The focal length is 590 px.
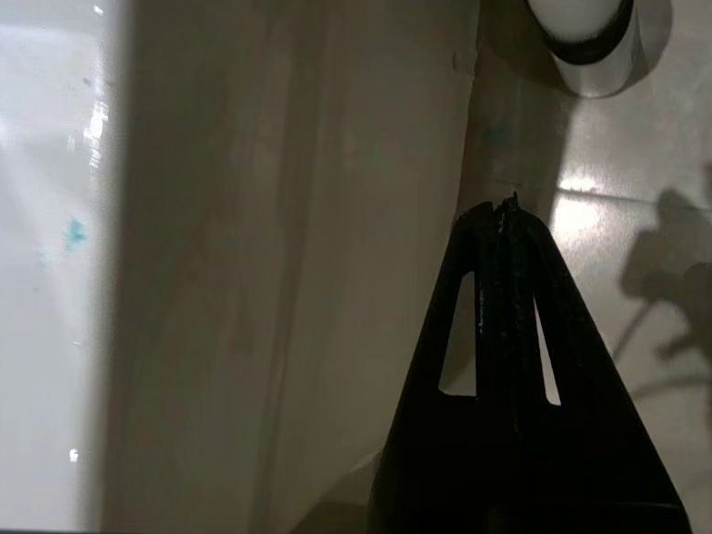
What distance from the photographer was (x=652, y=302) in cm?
45.4

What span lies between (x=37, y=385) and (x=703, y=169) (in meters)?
0.459

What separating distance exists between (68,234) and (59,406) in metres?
0.037

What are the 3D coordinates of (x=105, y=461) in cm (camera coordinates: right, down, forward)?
(-5.4, 4.3, 13.9)

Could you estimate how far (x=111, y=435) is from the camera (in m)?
0.138

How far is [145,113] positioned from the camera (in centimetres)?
12.6

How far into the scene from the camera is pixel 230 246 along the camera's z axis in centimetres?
16.8

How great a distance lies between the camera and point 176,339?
0.501 ft

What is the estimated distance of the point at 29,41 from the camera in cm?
11.6

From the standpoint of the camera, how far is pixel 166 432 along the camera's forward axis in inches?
6.12

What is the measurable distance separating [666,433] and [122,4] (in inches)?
19.48

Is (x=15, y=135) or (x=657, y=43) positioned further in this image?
(x=657, y=43)

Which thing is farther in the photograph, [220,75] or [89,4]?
[220,75]

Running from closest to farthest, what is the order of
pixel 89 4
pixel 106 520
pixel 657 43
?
pixel 89 4
pixel 106 520
pixel 657 43

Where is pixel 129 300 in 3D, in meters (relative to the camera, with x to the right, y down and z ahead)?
(-0.047, 0.007, 0.133)

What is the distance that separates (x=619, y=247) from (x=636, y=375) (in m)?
0.108

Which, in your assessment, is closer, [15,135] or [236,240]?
[15,135]

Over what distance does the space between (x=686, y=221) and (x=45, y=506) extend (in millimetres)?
452

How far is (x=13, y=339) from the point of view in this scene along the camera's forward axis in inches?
5.28

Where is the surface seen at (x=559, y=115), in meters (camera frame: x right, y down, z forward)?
(0.172, -0.129, 0.475)

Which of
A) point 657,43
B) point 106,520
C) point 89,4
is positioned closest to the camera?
point 89,4

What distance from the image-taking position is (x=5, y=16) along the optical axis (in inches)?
4.59
